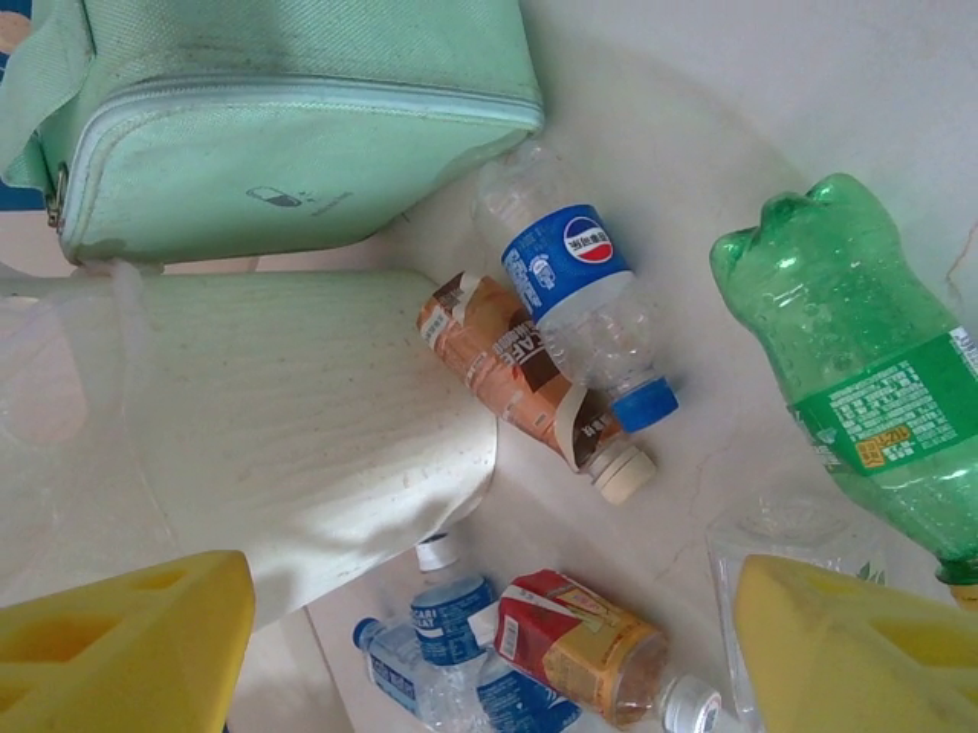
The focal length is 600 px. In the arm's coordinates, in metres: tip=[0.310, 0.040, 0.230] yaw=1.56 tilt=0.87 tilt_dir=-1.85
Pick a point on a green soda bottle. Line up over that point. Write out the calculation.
Green soda bottle: pixel (874, 362)
Going straight down, the gripper lands at: (859, 387)
Error right in the picture: about 0.002 m
Error up in the picture: about 0.008 m
Picture right, in the arm's axes = (cos(yaw), sin(yaw)) = (cos(1.56), sin(1.56)) = (0.011, 1.000)
Picture up, in the arm's axes = (-sin(yaw), cos(yaw)) = (-1.000, 0.011)
Move = error right * picture right + error up * picture up = 0.002 * (0.011, 1.000) + 0.008 * (-1.000, 0.011) = (-0.008, 0.002) m
New position = tip + move = (0.310, 0.040) + (-0.008, 0.002) = (0.302, 0.042) m
Length of the move = sqrt((-0.008)^2 + 0.002^2) = 0.008 m
Lined up before the move (within 0.02 m)? 0.008 < 0.02, so yes
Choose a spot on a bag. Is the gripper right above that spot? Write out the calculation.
Bag: pixel (185, 130)
Going straight down, the gripper lands at: (859, 387)
Error right in the picture: about -0.204 m
Error up in the picture: about 0.085 m
Picture right, in the arm's axes = (cos(yaw), sin(yaw)) = (cos(1.56), sin(1.56)) = (0.011, 1.000)
Picture up, in the arm's axes = (-sin(yaw), cos(yaw)) = (-1.000, 0.011)
Move = error right * picture right + error up * picture up = -0.204 * (0.011, 1.000) + 0.085 * (-1.000, 0.011) = (-0.087, -0.203) m
New position = tip + move = (0.310, 0.040) + (-0.087, -0.203) = (0.223, -0.163) m
Length of the move = sqrt((-0.087)^2 + (-0.203)^2) = 0.221 m
Lined up (within 0.02 m)? 0.221 >= 0.02, so no
